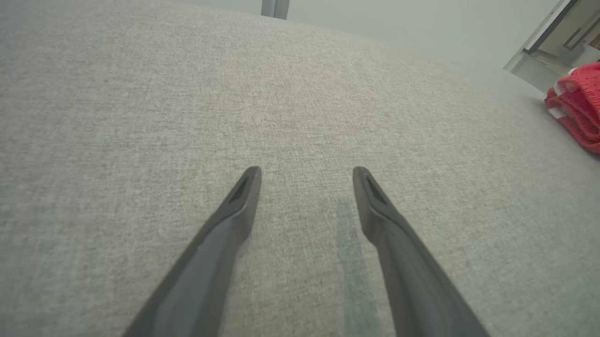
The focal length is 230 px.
how far apart point [205, 27] and point [108, 146]
(Unit: cm) 15.9
how far apart point [275, 48] and point [349, 314]
(Unit: cm) 21.0
how far apart point [279, 186] and point [485, 142]
(Unit: cm) 19.2
point [279, 186] vs point [485, 142], which is further away point [485, 142]
